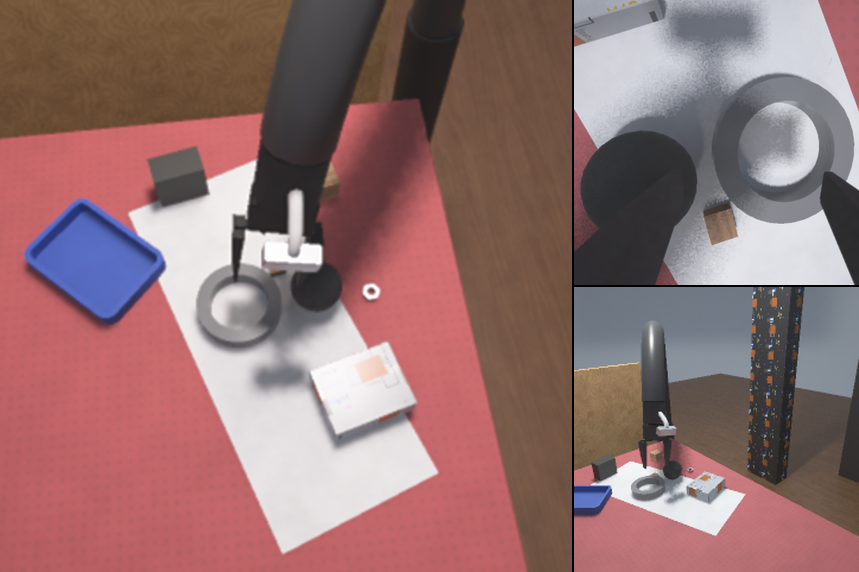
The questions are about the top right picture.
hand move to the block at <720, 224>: 0.022 m to the left / 0.059 m down / 0.040 m forward.
